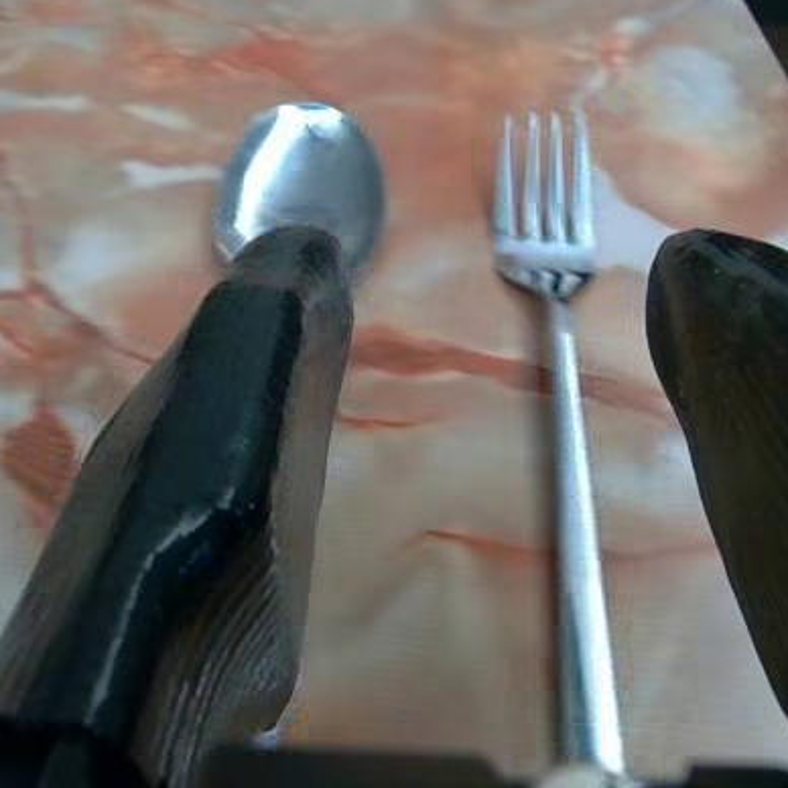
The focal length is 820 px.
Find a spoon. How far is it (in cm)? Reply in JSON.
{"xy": [301, 177], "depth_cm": 19.1}
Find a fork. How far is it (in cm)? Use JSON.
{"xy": [561, 421], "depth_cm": 15.9}
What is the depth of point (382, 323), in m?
0.180
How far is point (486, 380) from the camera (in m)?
0.169
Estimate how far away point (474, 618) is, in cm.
13.5
